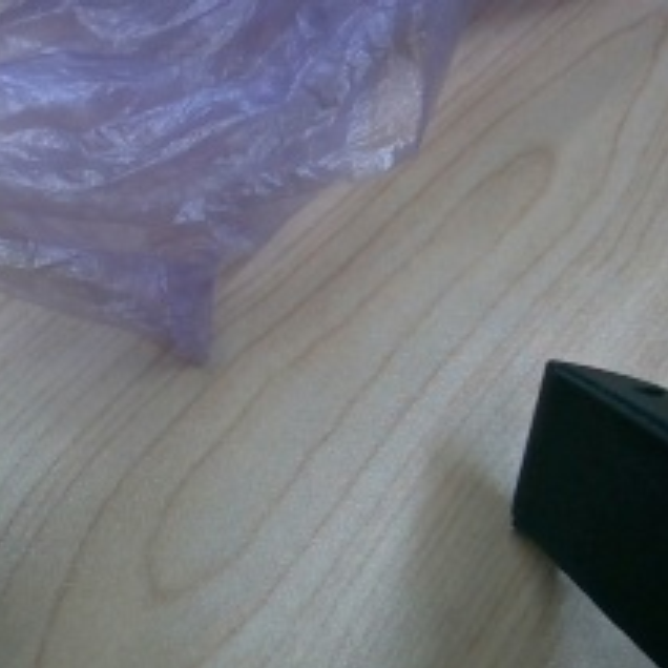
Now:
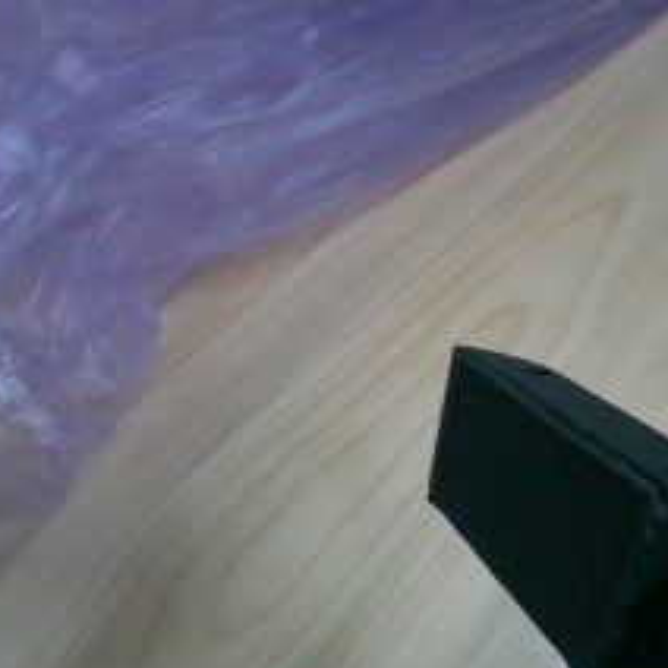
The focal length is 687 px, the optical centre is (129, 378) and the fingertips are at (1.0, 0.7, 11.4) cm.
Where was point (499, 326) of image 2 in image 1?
[523, 172]
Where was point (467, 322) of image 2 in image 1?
[482, 168]
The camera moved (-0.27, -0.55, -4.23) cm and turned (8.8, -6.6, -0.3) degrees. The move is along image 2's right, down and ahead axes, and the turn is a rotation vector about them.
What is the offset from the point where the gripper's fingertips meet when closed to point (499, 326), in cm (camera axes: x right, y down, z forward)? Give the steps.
Match in image 1: (523, 172)
Lens distortion: small
Without the rotation = (523, 172) rotated by (-8.8, 6.6, 0.3) degrees = (621, 274)
Disparity in x = 621 - 499 = 122 px
Pixels from centre = 621 - 129 = 492 px
Depth = (focal length · move right - pixels from centre · move ahead) / disparity = (687 · (-0.27) - 492 · (-4.23)) / 122 = (-185.49 - (-2081.16)) / 122 = 1895.67 / 122 = 15.5 cm
Right of the camera = (x - centre x) · depth / focal length = (499 - 129) · 15.5 / 687 = 8.3 cm
Down from the camera = (y - centre y) · depth / focal length = (326 - 378) · 15.5 / 687 = -1.2 cm
Offset = (right, down, depth) - fingertips = (8.3, -1.2, 15.5) - (1.0, 0.7, 11.4) = (7.3, -1.9, 4.1) cm
Between the fingers? no
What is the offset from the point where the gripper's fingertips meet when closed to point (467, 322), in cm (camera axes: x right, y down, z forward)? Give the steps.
Match in image 1: (482, 168)
Lens distortion: small
Without the rotation = (482, 168) rotated by (-8.8, 6.6, 0.3) degrees = (575, 271)
Disparity in x = 575 - 467 = 108 px
Pixels from centre = 575 - 129 = 446 px
Depth = (focal length · move right - pixels from centre · move ahead) / disparity = (687 · (-0.27) - 446 · (-4.23)) / 108 = (-185.49 - (-1886.58)) / 108 = 1701.09 / 108 = 15.8 cm
Right of the camera = (x - centre x) · depth / focal length = (467 - 129) · 15.8 / 687 = 7.8 cm
Down from the camera = (y - centre y) · depth / focal length = (322 - 378) · 15.8 / 687 = -1.3 cm
Offset = (right, down, depth) - fingertips = (7.8, -1.3, 15.8) - (1.0, 0.7, 11.4) = (6.8, -2.0, 4.4) cm
Between the fingers? no
